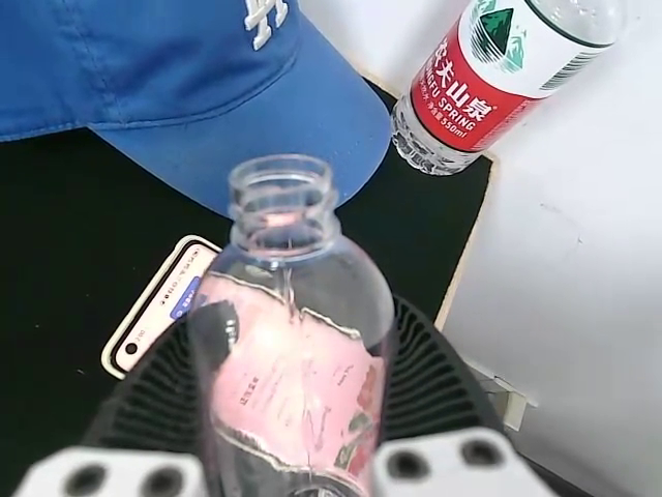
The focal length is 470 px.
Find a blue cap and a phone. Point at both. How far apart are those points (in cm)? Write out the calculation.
Blue cap: pixel (177, 72), depth ≈ 20.1 cm
Phone: pixel (160, 311), depth ≈ 22.0 cm
Offset across the image ≈ 10.5 cm
Depth offset = 22.0 − 20.1 = 1.9 cm
Straight-line distance = √(offset across the image² + depth offset²) = √(10.5² + 1.9²) = 10.7 cm
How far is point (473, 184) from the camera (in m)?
0.31
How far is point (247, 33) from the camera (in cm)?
20.3
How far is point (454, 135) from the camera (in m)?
0.27
